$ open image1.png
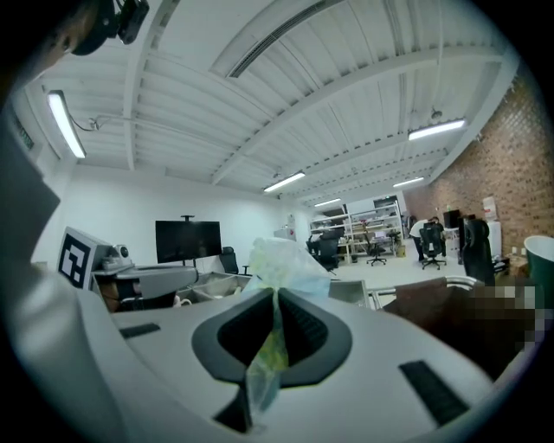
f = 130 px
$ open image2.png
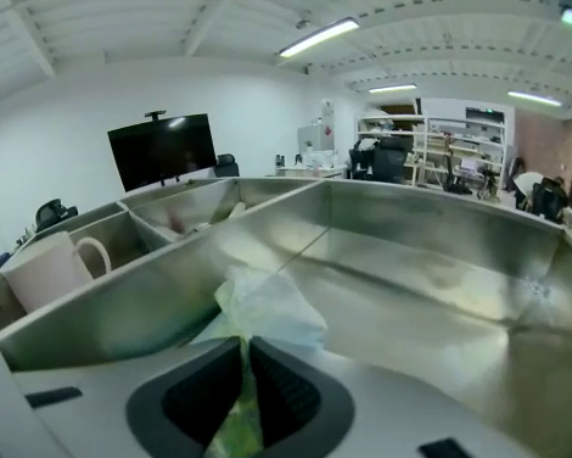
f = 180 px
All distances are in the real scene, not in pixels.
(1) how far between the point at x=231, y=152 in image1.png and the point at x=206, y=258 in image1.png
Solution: About 7.5 ft.
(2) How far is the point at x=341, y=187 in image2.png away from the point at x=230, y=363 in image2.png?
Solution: I'd say 0.8 ft.
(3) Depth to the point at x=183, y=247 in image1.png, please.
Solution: Estimated at 6.9 ft.
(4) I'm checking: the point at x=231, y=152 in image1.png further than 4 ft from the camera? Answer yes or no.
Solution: yes
